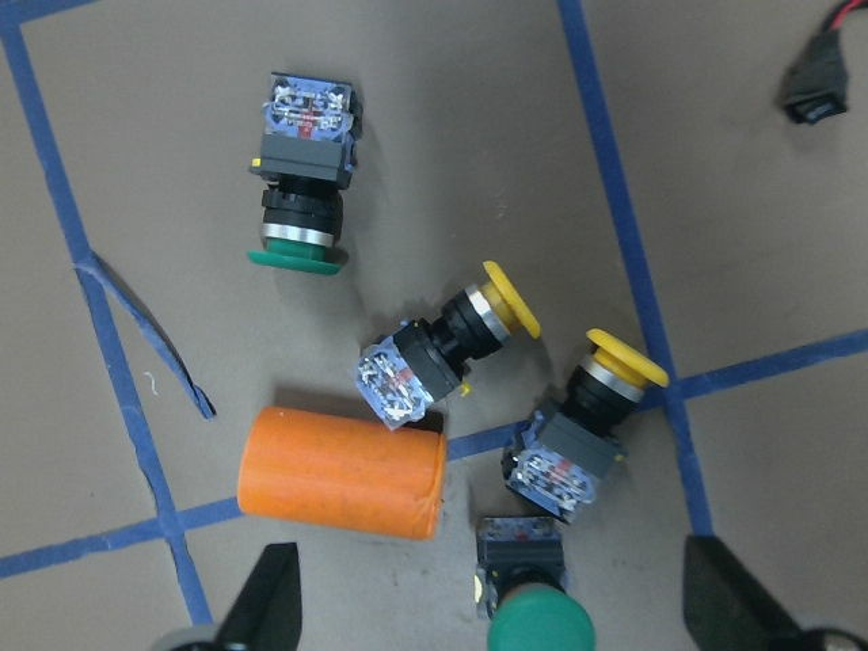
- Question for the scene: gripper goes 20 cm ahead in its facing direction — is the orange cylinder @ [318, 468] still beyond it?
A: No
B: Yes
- A: No
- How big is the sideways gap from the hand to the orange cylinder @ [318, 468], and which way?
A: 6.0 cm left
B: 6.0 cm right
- A: 6.0 cm left
